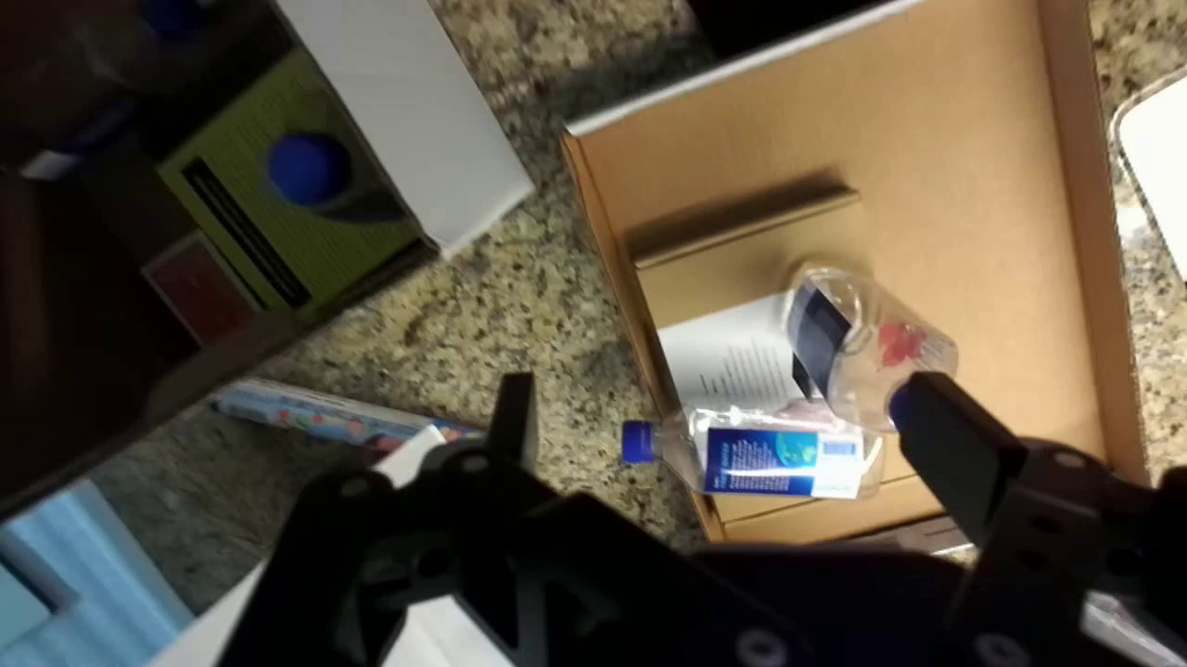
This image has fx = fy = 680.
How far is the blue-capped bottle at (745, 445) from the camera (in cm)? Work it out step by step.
Real span ≈ 18.2 cm
Edge pixels: (622, 440), (882, 451)
Span in the image = √((882 - 622)² + (451 - 440)²) = 260 px
Distance = focal length × real span / span in the image = 680 × 18.2 / 260 = 47.6 cm
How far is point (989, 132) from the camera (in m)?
0.467
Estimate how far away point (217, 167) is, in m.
0.467
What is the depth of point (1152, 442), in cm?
54.0
